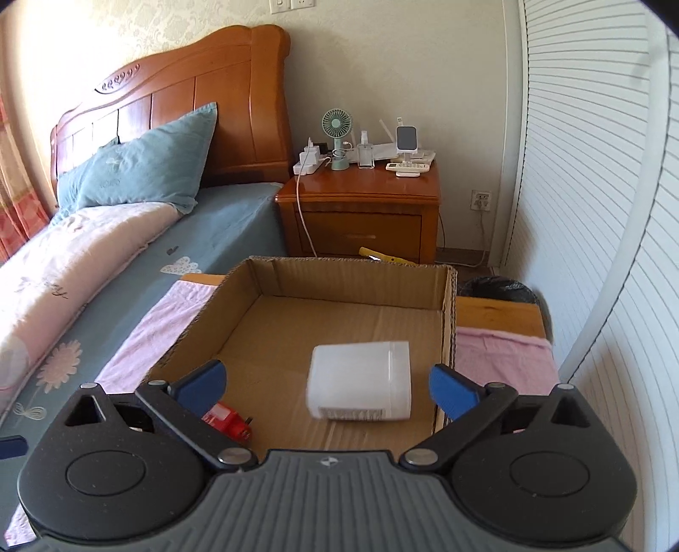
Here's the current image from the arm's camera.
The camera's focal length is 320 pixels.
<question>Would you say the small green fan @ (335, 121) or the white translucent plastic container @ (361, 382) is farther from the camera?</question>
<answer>The small green fan.</answer>
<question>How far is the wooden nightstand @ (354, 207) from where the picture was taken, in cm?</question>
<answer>86.4 centimeters.</answer>
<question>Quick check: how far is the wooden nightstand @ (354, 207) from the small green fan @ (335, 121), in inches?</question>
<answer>12.9 inches.</answer>
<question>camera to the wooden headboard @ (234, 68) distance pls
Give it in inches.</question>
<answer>34.9 inches.</answer>
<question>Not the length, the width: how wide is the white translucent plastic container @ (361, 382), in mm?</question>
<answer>82 millimeters.</answer>
